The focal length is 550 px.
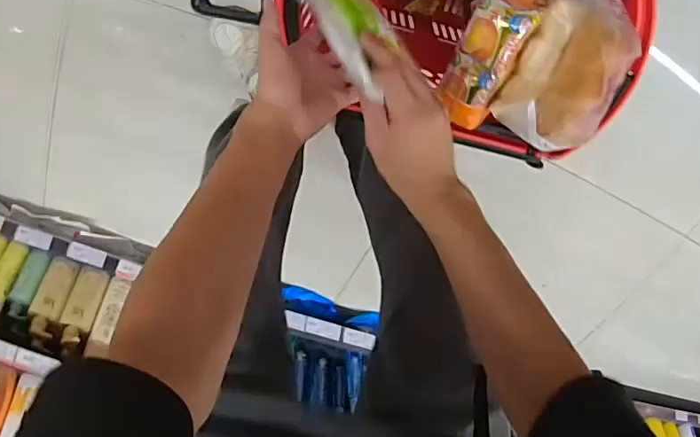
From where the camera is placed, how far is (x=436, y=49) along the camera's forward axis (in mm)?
872

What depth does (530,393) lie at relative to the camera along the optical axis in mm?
411

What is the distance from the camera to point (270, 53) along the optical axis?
18.91 inches

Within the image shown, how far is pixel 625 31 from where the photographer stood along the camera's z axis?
54.6cm

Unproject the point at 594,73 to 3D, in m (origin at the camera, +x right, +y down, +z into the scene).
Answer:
(0.278, -0.164, 0.558)

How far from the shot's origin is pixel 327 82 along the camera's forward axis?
1.721 ft

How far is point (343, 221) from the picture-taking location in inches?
59.90

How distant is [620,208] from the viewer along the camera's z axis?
138.2cm

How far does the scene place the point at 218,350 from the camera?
367 mm

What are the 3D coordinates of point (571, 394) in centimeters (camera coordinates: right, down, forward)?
(17.4, 13.5, 38.5)

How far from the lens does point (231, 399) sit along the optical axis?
0.495m

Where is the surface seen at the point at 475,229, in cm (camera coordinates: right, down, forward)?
(10.7, 0.9, 45.5)
